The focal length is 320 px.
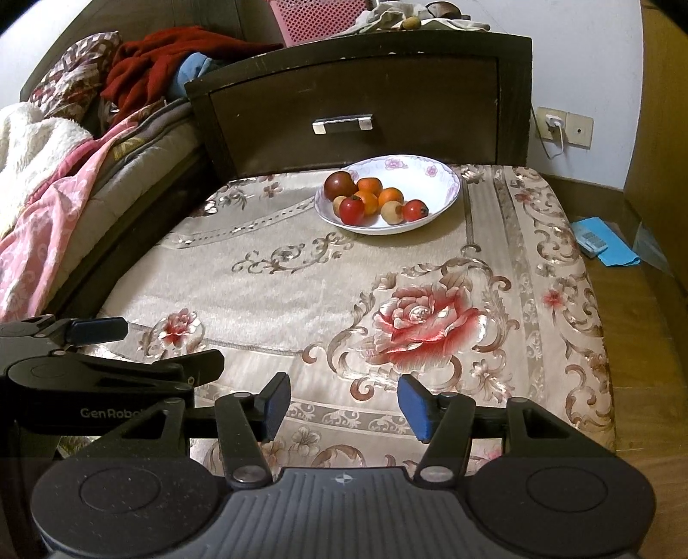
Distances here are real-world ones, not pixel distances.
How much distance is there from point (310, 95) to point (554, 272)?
0.400 m

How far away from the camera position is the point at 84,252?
12.66 inches

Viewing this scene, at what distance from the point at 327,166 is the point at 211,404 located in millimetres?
398

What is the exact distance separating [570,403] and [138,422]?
0.832 ft

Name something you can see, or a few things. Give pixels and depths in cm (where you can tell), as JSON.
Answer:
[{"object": "blue packet", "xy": [610, 241], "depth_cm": 64.6}, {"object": "flowered cloth", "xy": [301, 292], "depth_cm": 32.9}, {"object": "red garment", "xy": [150, 60]}, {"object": "pink blanket", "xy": [51, 241]}, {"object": "metal handle", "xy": [343, 123], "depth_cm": 40.8}]

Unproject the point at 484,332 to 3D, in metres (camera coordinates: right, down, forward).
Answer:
(0.115, 0.024, 0.247)

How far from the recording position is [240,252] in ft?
1.307

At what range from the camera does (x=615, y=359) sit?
1.483 ft

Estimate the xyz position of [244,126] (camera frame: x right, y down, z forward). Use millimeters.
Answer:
(-171, -296, 457)

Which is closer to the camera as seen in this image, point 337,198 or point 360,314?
point 360,314

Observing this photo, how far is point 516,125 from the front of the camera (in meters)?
0.347

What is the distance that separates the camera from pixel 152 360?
11.86 inches

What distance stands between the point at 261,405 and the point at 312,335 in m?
0.196

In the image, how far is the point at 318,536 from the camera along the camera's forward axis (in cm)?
4.1

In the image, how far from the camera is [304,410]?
0.239 metres

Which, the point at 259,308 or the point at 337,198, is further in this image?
the point at 337,198

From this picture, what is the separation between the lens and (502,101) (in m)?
0.328

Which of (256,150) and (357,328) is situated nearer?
(357,328)
